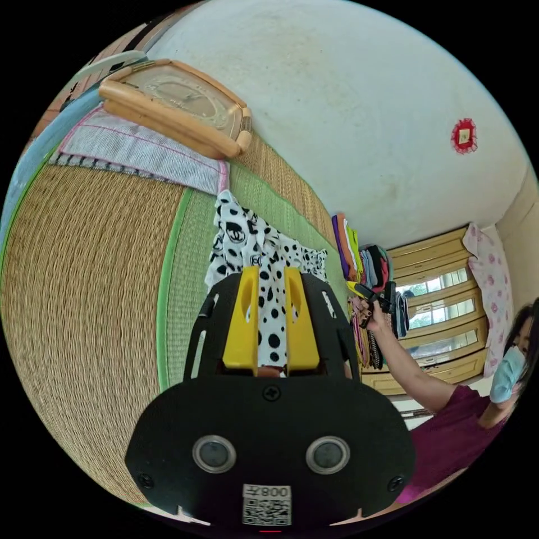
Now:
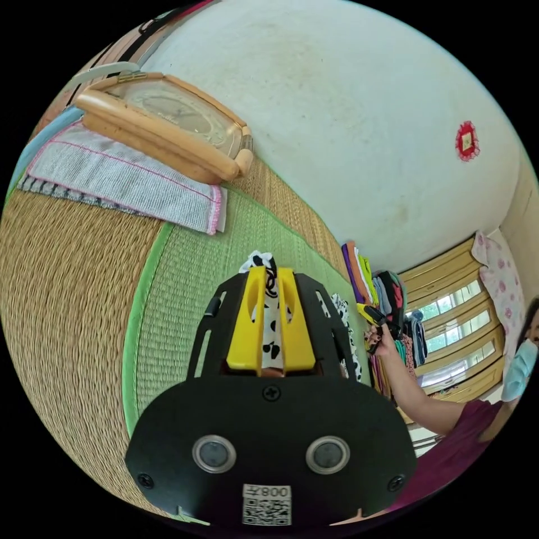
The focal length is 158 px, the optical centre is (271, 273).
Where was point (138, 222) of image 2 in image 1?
[168, 187]
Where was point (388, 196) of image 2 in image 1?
[378, 174]
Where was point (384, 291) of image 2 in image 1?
[371, 263]
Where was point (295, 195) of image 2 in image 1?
[288, 168]
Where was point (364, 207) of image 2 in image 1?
[354, 182]
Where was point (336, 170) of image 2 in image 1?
[328, 147]
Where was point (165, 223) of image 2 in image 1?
[187, 188]
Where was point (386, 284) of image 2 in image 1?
[374, 258]
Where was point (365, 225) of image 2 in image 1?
[355, 199]
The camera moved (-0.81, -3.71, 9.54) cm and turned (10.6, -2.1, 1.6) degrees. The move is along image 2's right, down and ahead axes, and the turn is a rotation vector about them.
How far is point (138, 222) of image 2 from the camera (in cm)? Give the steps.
In image 1: (168, 187)
Lens distortion: too large to triangulate
Estimated depth ≈ 15.0 cm
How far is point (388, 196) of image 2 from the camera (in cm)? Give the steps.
In image 1: (378, 174)
Lens distortion: too large to triangulate
Estimated depth ≈ 64.9 cm
